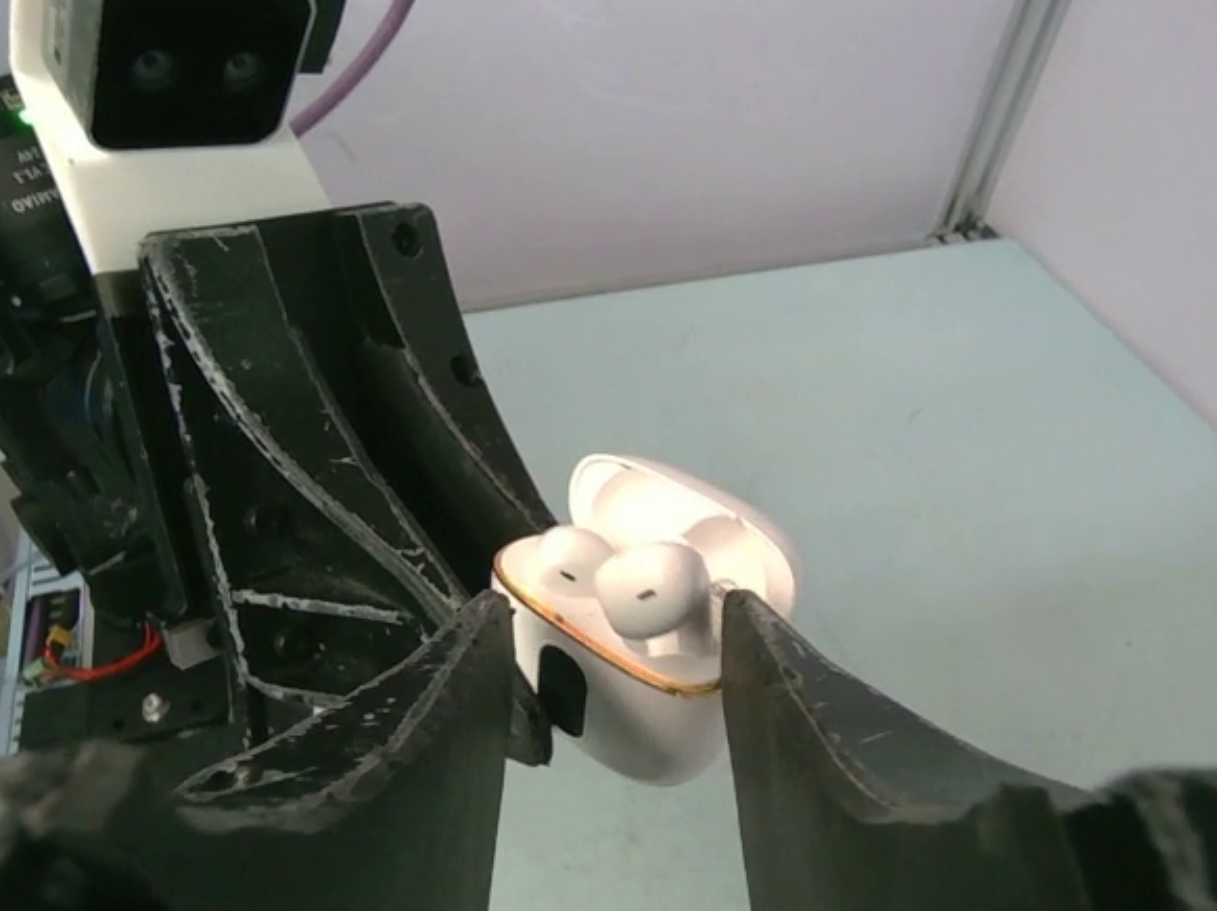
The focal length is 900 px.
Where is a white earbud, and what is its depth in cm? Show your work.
Location: (651, 584)
Opposite edges: (650, 544), (655, 655)
Size in the image = sqrt((655 - 650)^2 + (655 - 544)^2) = 111 px
True size: about 1.8 cm
Distance = focal length * true size / size in the image = 900 * 1.8 / 111 = 14.6 cm
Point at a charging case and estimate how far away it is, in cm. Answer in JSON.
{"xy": [632, 701], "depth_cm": 15.1}
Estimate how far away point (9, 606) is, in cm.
53.4
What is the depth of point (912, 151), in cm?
87.1
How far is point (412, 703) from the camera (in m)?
0.10
